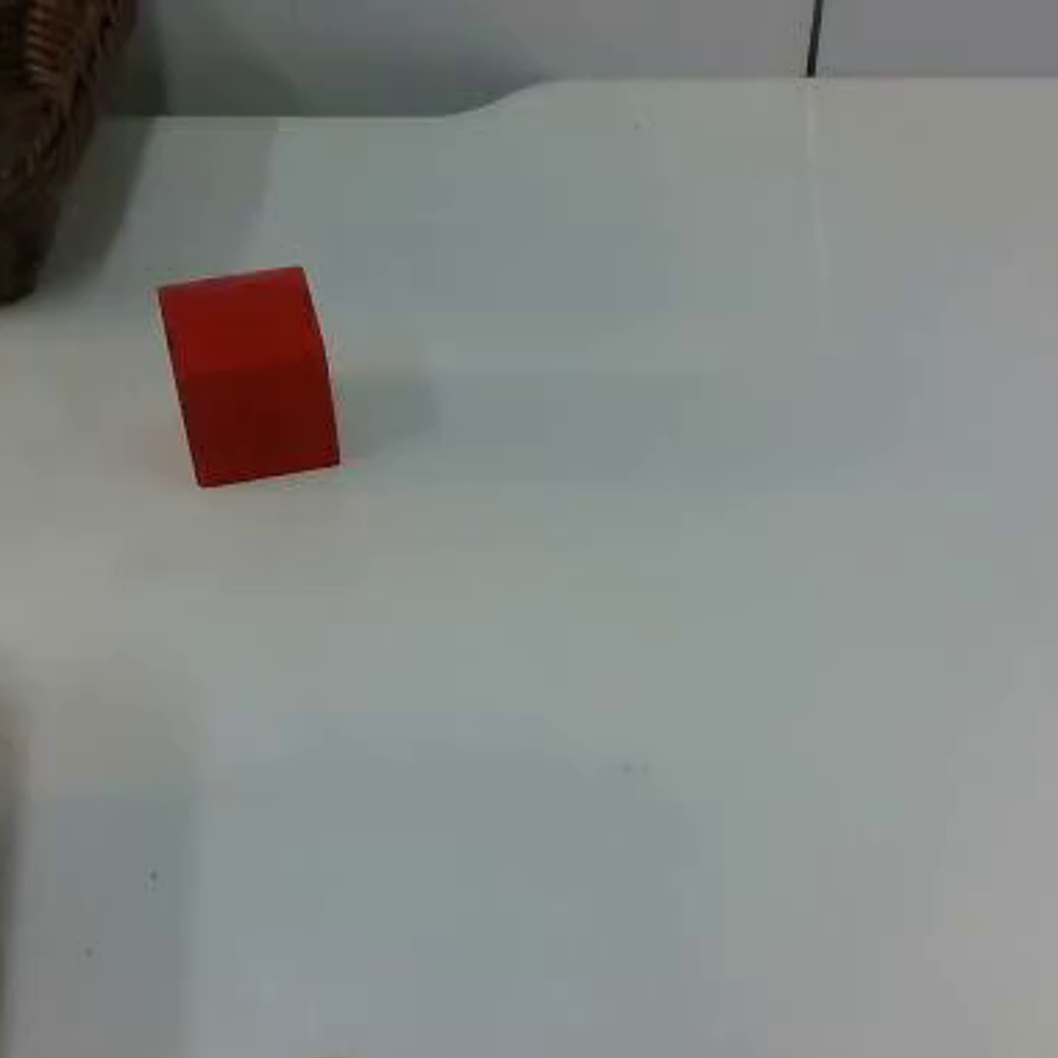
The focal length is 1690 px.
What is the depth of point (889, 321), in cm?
60.9
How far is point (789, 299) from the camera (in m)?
0.620
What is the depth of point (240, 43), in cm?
72.6
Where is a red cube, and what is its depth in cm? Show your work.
Pixel: (243, 332)
Opposite edges: (233, 277), (267, 475)
Apparent size = √((267 − 233)² + (475 − 277)²) = 201 px
True size ≈ 6.4 cm
Depth = focal length × true size ÷ apparent size = 1690 × 6.4 ÷ 201 = 53.8 cm
